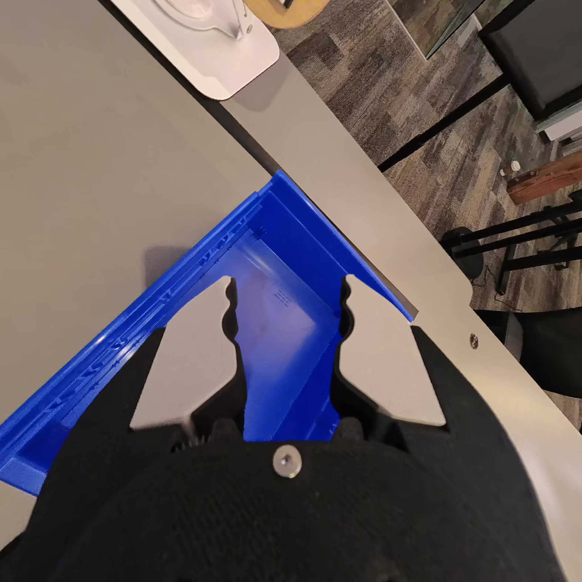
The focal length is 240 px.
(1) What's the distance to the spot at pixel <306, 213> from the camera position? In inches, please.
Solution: 9.3
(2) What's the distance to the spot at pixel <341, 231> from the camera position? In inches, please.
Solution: 14.8
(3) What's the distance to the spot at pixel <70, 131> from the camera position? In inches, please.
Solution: 9.3
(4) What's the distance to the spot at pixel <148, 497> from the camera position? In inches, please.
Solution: 1.8
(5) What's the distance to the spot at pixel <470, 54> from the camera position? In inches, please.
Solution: 90.7
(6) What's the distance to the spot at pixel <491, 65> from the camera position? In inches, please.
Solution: 98.3
